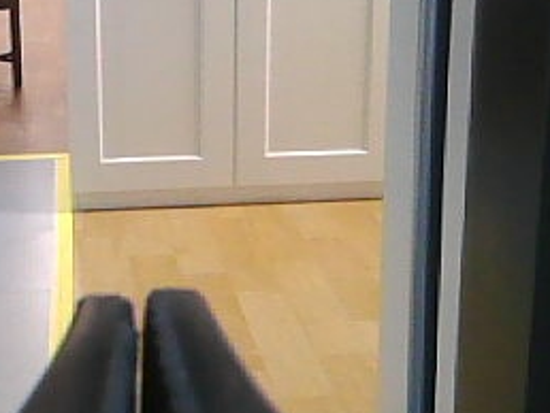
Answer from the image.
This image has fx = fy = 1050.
(1) Could you work out the distance between the surface at (x=361, y=324) and the surface at (x=246, y=139)? A rough figure will do.
Solution: around 0.8 metres
(2) Quick check: how far is the surface at (x=105, y=154) from the surface at (x=192, y=101)? A rough figure will do.
Solution: around 0.3 metres
(3) which is nearer, the surface at (x=246, y=139) or the surface at (x=361, y=324)
Solution: the surface at (x=361, y=324)
(4) The surface at (x=192, y=101) closer than 2 metres to the lens?
Solution: no
